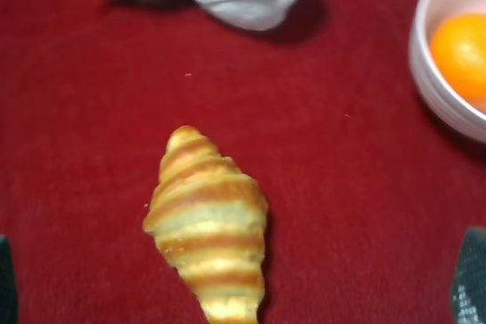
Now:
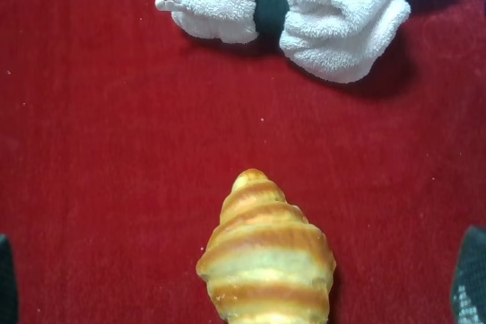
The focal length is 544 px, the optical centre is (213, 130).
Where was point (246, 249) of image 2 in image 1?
[187, 206]
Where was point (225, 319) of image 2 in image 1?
[174, 267]
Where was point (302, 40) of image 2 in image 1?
out of view
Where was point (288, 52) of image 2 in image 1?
[204, 5]
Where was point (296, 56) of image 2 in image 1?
[212, 8]
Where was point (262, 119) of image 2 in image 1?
[188, 74]
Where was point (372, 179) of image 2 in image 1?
[293, 120]
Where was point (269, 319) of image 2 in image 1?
[213, 264]
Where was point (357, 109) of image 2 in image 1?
[275, 55]
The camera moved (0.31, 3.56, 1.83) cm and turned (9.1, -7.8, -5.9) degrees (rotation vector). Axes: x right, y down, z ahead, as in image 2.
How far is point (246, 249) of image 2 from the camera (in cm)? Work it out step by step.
Match in image 1: (187, 206)
Lens distortion: small
Without the rotation = (187, 206) rotated by (-9.1, 7.8, 5.9) degrees = (249, 298)
Parallax in y = 298 − 249 = 49 px
Pixels from centre = 298 − 130 = 168 px
Depth = (focal length × move down − pixels from centre × move ahead) ÷ parallax = (544 × 3.56 − 168 × 1.83) ÷ 49 = (1936.64 − 307.44) ÷ 49 = 1629.2 ÷ 49 = 33.2 cm
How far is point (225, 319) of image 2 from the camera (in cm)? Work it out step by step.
Match in image 1: (174, 267)
Lens distortion: small
Without the rotation = (174, 267) rotated by (-9.1, 7.8, 5.9) degrees = (229, 362)
Parallax in y = 362 − 319 = 43 px
Pixels from centre = 362 − 130 = 232 px
Depth = (focal length × move down − pixels from centre × move ahead) ÷ parallax = (544 × 3.56 − 232 × 1.83) ÷ 43 = (1936.64 − 424.56) ÷ 43 = 1512.08 ÷ 43 = 35.2 cm
